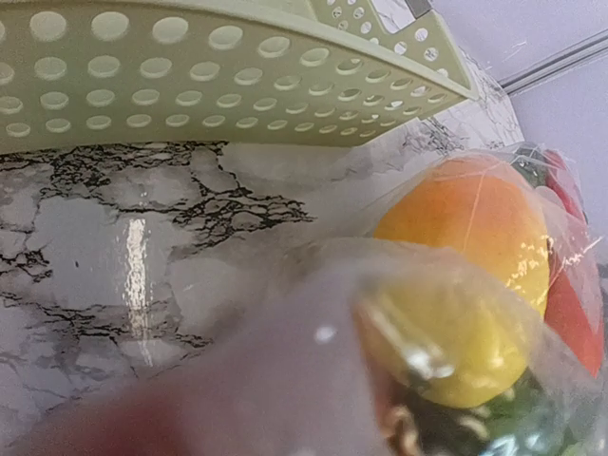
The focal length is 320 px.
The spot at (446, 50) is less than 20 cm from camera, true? yes
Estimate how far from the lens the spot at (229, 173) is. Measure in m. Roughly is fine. 0.14 m
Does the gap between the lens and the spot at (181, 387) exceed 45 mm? yes
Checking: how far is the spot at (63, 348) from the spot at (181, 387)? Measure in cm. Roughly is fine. 5 cm
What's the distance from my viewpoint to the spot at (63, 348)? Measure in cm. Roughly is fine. 9 cm
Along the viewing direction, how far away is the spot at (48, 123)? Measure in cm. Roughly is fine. 8 cm
